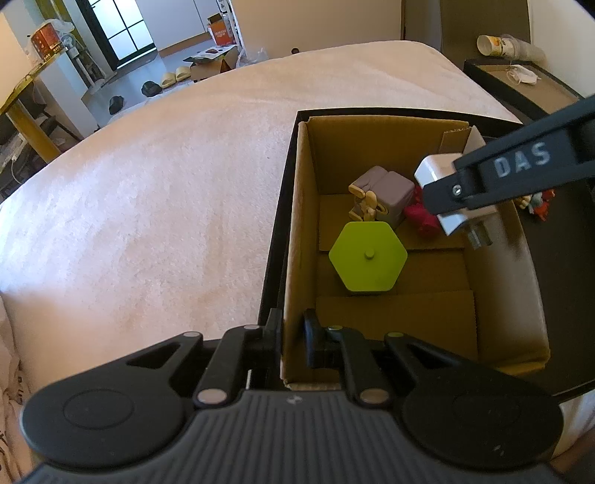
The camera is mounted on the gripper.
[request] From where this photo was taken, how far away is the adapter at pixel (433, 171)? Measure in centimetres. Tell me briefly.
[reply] Estimated at 15 centimeters.
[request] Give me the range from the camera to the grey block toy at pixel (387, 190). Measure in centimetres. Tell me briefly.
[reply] The depth is 23 centimeters.
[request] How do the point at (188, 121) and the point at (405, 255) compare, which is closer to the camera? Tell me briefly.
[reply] That's the point at (405, 255).
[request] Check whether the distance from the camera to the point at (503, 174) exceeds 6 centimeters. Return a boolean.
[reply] True
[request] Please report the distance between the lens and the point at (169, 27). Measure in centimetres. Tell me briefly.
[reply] I'd say 176 centimeters.
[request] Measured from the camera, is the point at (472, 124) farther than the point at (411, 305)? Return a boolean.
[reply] True
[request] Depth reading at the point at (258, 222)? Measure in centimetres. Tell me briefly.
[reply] About 30 centimeters.
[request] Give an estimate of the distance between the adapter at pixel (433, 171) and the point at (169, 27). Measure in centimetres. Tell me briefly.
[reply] About 287 centimeters, straight-line.
